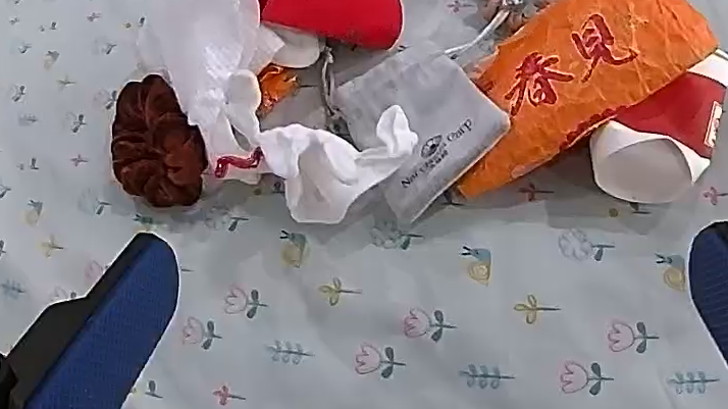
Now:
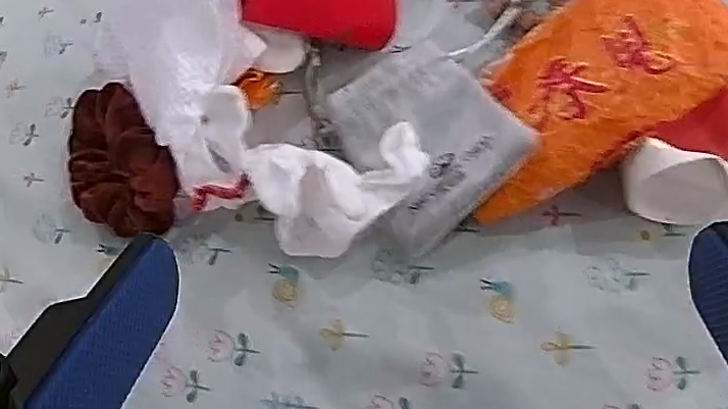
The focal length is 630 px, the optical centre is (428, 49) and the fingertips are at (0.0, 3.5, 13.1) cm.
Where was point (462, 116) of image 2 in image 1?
[449, 103]
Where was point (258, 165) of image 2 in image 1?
[269, 138]
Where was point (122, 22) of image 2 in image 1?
[161, 24]
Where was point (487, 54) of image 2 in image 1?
[479, 51]
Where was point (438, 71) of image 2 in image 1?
[433, 66]
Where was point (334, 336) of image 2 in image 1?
[333, 292]
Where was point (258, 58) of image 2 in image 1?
[277, 54]
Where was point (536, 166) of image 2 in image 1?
[510, 145]
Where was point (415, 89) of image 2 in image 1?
[411, 80]
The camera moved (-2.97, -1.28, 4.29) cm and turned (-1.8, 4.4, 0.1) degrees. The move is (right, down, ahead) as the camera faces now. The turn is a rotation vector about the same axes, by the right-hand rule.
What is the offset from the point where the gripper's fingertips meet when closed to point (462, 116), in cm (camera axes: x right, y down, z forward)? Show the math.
In image 1: (449, 103)
Lens distortion: small
With the camera's turn undone = (449, 103) rotated by (1.8, -4.4, -0.1) degrees = (401, 83)
Shift in x = 401 − 462 = -61 px
Pixels from centre = 401 − 428 = -27 px
Depth = (focal length × move right − pixels from centre × move ahead) ÷ shift = (630 × (-2.97) − (-27) × 4.29) ÷ (-61) = (-1871.1 − (-115.83)) ÷ (-61) = -1755.27 ÷ (-61) = 28.8 cm
Right of the camera = (x − centre x) × depth ÷ focal length = (462 − 428) × 28.8 ÷ 630 = 1.6 cm
Down from the camera = (y − centre y) × depth ÷ focal length = (116 − 49) × 28.8 ÷ 630 = 3.1 cm
From the fingertips = (right, down, depth) − fingertips = (1.6, 3.1, 28.8) − (0.0, 3.5, 13.1) = (1.6, -0.4, 15.7) cm
If I closed now, would that point be between the fingertips? no
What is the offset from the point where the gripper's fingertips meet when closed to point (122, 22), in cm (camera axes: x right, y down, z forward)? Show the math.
In image 1: (161, 24)
Lens distortion: too large to triangulate
Depth by eye ≈ 28.2 cm
Right of the camera ≈ -14.9 cm
Down from the camera ≈ -1.3 cm
From the fingertips = (right, down, depth) − fingertips = (-14.9, -1.3, 28.2) − (0.0, 3.5, 13.1) = (-14.9, -4.8, 15.1) cm
If I closed now, would that point be between the fingertips? no
